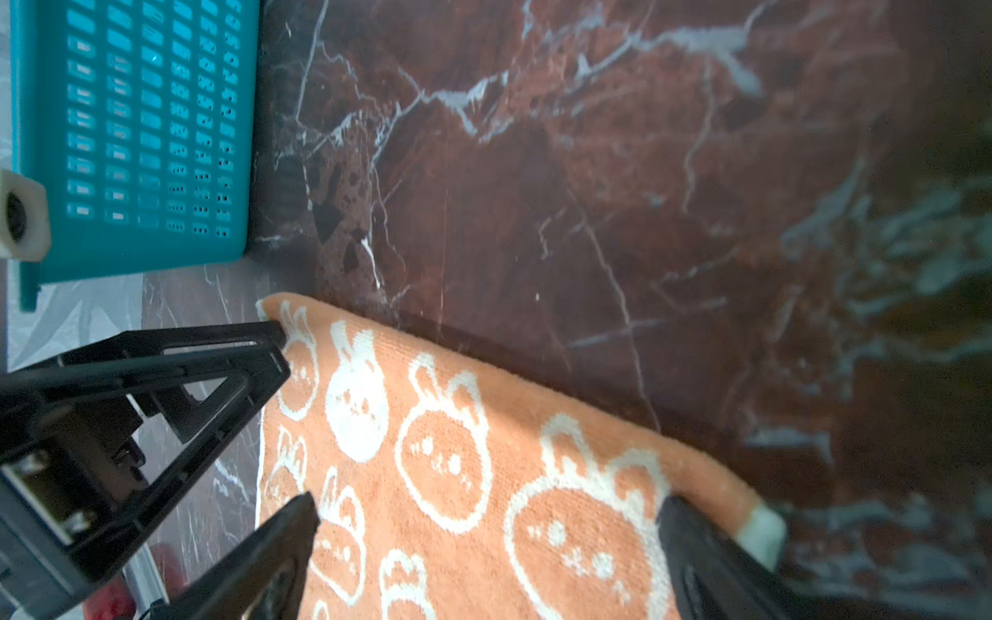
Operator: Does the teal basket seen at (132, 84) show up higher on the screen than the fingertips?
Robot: yes
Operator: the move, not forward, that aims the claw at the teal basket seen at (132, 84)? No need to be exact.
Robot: 187 mm to the left, then 106 mm up
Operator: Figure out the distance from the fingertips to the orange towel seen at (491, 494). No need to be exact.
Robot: about 37 mm
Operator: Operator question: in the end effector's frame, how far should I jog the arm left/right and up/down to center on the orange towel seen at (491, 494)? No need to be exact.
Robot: 4 mm to the right, then 27 mm down
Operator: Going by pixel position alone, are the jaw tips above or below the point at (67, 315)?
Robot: below
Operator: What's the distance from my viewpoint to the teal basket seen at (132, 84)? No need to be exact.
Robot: about 189 mm
